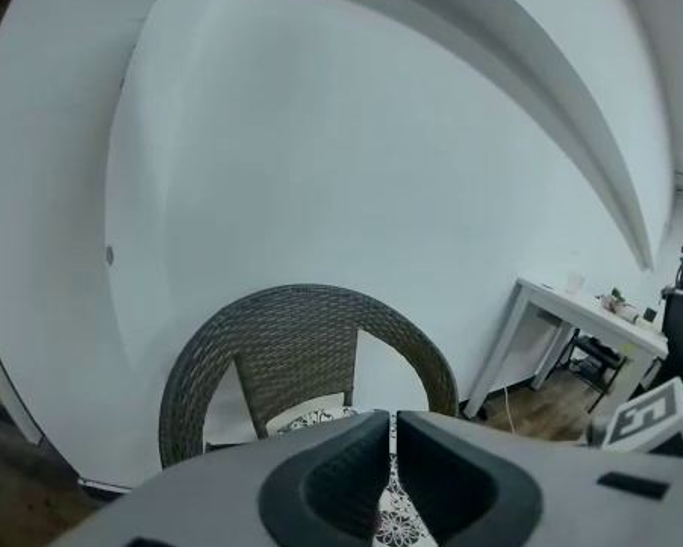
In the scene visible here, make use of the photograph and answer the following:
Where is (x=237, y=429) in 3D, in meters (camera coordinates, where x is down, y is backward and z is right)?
(0.480, -0.623, -0.353)

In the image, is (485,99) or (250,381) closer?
(250,381)

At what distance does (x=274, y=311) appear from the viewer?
439 mm

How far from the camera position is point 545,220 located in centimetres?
69.5

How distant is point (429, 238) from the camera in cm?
58.9

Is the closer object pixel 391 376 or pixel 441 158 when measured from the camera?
pixel 441 158

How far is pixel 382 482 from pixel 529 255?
98.9 cm

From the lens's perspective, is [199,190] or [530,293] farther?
[530,293]

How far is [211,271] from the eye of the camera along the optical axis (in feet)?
1.57

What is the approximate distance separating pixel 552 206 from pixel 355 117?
0.85m

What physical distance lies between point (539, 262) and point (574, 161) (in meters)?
0.51

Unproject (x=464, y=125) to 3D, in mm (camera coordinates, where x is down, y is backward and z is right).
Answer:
(-412, -506, 308)

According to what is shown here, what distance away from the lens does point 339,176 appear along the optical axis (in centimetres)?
48.7

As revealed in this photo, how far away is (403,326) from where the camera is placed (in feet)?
1.69

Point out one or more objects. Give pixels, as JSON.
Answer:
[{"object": "cushion", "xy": [400, 532]}]

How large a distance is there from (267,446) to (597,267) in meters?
2.02

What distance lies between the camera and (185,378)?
0.905 feet

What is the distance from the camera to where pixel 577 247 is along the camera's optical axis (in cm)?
83.1
